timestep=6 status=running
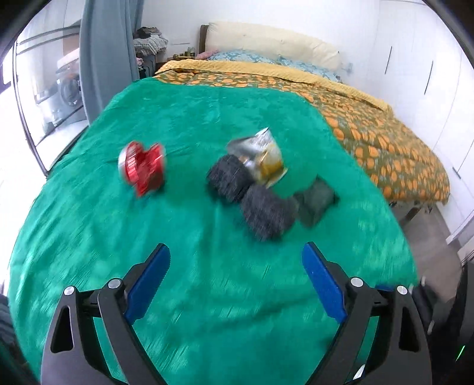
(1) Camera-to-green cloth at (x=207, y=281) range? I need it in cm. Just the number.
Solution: 15.3
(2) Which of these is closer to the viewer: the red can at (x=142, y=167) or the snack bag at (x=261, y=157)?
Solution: red can
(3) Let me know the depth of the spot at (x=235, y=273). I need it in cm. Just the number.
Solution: 16.2
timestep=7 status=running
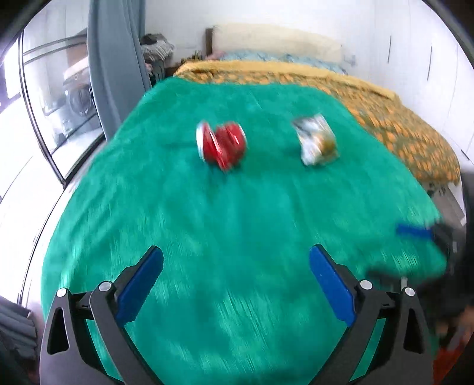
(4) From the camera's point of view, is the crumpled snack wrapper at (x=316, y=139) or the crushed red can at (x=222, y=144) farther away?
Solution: crumpled snack wrapper
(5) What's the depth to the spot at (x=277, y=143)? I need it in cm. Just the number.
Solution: 29.3
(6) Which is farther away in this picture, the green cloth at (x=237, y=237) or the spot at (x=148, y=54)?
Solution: spot at (x=148, y=54)
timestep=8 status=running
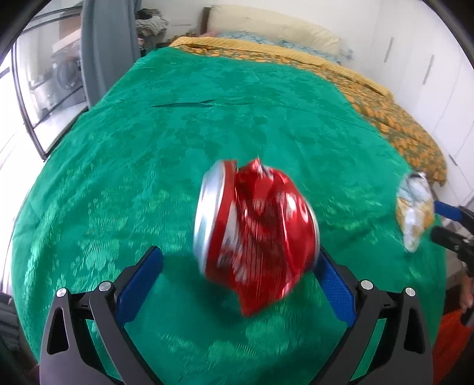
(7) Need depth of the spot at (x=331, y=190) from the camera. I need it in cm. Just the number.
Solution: 17.0
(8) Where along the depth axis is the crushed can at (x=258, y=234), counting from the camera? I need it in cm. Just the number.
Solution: 8.3
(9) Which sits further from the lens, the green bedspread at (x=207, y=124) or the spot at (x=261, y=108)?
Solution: spot at (x=261, y=108)
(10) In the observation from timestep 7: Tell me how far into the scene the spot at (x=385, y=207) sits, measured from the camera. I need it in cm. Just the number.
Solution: 19.3
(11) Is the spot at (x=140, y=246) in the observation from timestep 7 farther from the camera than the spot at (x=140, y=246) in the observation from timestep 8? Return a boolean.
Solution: True
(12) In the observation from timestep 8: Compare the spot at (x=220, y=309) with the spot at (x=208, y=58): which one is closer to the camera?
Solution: spot at (x=220, y=309)
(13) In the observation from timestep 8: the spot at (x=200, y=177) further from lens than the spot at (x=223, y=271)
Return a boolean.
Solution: True
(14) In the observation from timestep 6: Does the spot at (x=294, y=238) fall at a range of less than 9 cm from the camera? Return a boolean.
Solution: False
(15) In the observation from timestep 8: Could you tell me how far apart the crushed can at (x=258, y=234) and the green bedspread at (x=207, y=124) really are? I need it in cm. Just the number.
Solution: 17.7
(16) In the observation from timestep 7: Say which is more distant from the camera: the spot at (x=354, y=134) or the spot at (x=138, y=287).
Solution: spot at (x=354, y=134)
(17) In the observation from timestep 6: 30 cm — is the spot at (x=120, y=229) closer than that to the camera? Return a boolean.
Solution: True
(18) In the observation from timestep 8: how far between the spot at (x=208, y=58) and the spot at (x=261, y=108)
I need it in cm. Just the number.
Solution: 42.2
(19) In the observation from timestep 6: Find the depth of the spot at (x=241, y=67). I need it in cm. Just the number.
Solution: 85.8
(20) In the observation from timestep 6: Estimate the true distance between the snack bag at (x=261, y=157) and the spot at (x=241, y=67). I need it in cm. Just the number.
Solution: 95.0
